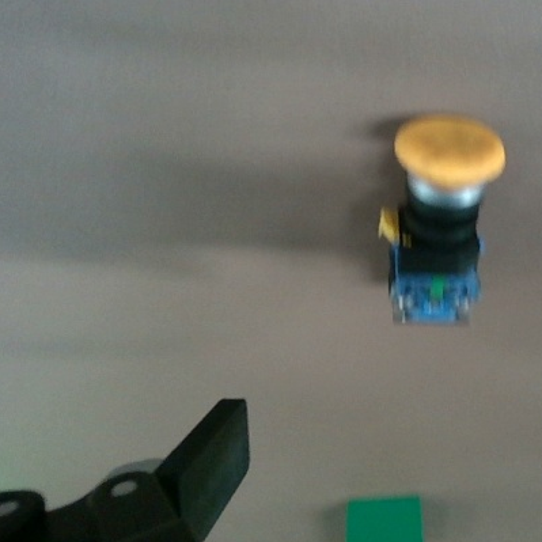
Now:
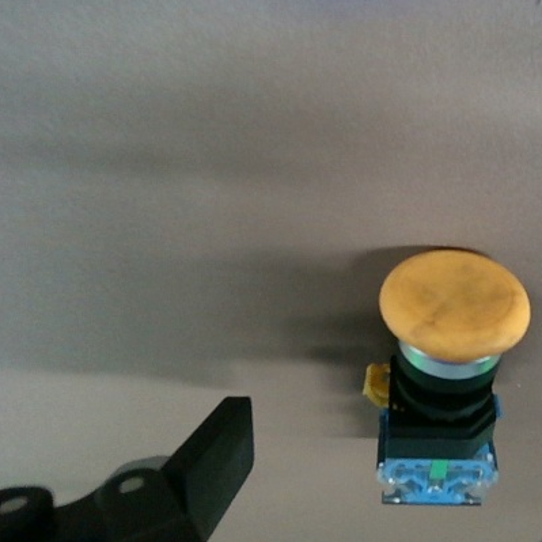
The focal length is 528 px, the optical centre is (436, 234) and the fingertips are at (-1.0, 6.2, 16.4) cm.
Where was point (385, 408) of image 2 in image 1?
[395, 240]
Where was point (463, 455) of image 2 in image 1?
[456, 271]
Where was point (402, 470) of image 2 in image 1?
[409, 289]
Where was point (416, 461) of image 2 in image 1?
[420, 278]
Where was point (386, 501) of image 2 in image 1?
[396, 323]
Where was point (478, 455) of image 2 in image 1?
[467, 271]
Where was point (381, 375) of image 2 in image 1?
[391, 216]
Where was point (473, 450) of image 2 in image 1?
[463, 267]
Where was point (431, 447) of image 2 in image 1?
[432, 266]
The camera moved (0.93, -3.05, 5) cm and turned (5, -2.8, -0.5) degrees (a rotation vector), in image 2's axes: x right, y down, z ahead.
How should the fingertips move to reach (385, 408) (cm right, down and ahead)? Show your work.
Match in image 1: (395, 240)
Lens distortion: small
Without the rotation = (395, 240) rotated by (-5, 2.8, 0.5) degrees = (421, 286)
Parallax in y = 286 - 408 = -122 px
Pixels from centre = 286 - 234 = 52 px
Depth = (focal length · move down - pixels from centre · move ahead) / parallax = (528 · (-3.05) - 52 · 5) / (-122) = (-1610.4 - 260) / (-122) = -1870.4 / (-122) = 15.3 cm
Right of the camera = (x - centre x) · depth / focal length = (385 - 436) · 15.3 / 528 = -1.5 cm
Down from the camera = (y - centre y) · depth / focal length = (408 - 234) · 15.3 / 528 = 5.0 cm
Offset = (right, down, depth) - fingertips = (-1.5, 5.0, 15.3) - (-1.0, 6.2, 16.4) = (-0.5, -1.2, -1.1) cm
Between the fingers? maybe
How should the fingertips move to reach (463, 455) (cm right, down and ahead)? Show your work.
Match in image 1: (456, 271)
Lens distortion: small
Without the rotation = (456, 271) rotated by (-5, 2.8, 0.5) degrees = (482, 318)
Parallax in y = 318 - 455 = -137 px
Pixels from centre = 318 - 234 = 84 px
Depth = (focal length · move down - pixels from centre · move ahead) / parallax = (528 · (-3.05) - 84 · 5) / (-137) = (-1610.4 - 420) / (-137) = -2030.4 / (-137) = 14.8 cm
Right of the camera = (x - centre x) · depth / focal length = (463 - 436) · 14.8 / 528 = 0.8 cm
Down from the camera = (y - centre y) · depth / focal length = (455 - 234) · 14.8 / 528 = 6.2 cm
Offset = (right, down, depth) - fingertips = (0.8, 6.2, 14.8) - (-1.0, 6.2, 16.4) = (1.8, 0.0, -1.6) cm
Between the fingers? yes
